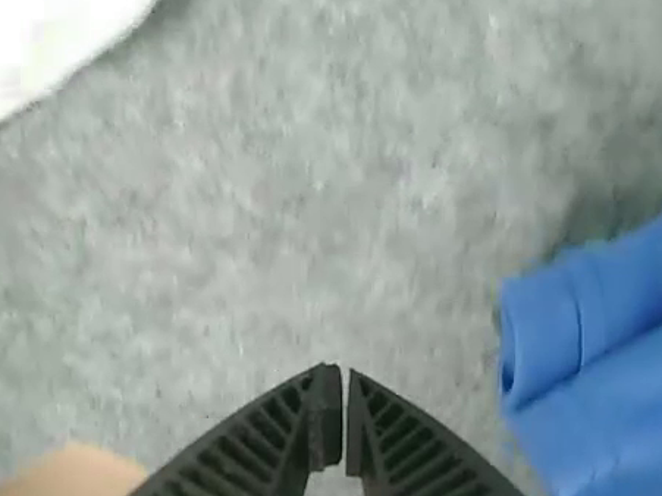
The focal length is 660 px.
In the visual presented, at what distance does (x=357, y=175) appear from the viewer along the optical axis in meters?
0.21

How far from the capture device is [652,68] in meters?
0.19

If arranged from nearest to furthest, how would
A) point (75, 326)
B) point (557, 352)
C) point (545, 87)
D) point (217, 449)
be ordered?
point (217, 449), point (557, 352), point (545, 87), point (75, 326)

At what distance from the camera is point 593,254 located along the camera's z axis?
163 millimetres

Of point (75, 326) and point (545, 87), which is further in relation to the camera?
point (75, 326)

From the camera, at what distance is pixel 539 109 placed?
195 mm

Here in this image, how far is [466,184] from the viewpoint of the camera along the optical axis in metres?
0.20

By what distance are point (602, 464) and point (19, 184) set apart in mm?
192

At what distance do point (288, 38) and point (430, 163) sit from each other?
5.5 centimetres

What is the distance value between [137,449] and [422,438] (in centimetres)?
17.1

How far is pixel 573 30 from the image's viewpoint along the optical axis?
7.32 inches

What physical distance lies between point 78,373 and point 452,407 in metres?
0.13

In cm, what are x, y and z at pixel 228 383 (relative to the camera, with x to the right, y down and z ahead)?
(-3.7, 4.9, 23.9)

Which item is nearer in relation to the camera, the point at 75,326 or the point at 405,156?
the point at 405,156

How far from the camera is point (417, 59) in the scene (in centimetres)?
19.3

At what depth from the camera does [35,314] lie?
0.24 metres

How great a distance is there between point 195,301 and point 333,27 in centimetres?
10.0

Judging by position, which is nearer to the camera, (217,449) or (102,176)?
(217,449)

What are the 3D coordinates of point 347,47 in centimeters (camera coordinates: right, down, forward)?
(0.5, -5.8, 19.4)

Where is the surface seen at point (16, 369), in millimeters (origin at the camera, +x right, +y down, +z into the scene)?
(-110, 43, 242)

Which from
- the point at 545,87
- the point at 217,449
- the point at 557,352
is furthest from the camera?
the point at 545,87

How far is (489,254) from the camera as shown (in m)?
0.21
